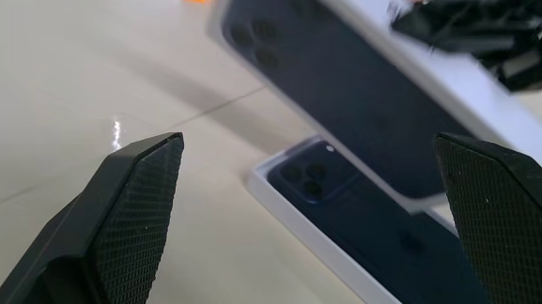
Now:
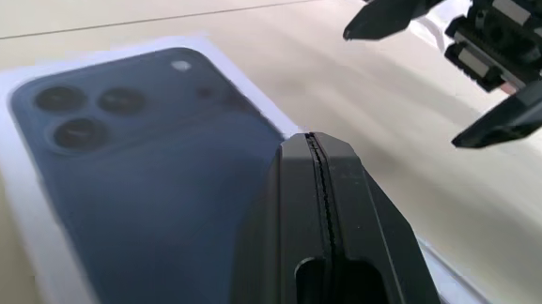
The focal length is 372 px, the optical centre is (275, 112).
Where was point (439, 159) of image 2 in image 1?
hidden
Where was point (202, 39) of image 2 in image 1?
hidden
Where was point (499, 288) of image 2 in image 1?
hidden
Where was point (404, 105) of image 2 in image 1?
hidden
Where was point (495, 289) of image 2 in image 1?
hidden
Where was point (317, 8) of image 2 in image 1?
hidden
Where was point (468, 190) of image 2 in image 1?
hidden
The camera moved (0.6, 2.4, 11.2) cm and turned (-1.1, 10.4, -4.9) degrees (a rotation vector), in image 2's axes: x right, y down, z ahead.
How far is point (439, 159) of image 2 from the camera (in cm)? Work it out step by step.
Match in image 1: hidden, so can't triangulate
Depth ~ 28.1 cm
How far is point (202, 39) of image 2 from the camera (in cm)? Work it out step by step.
Match in image 1: hidden, so can't triangulate
Depth ~ 26.1 cm
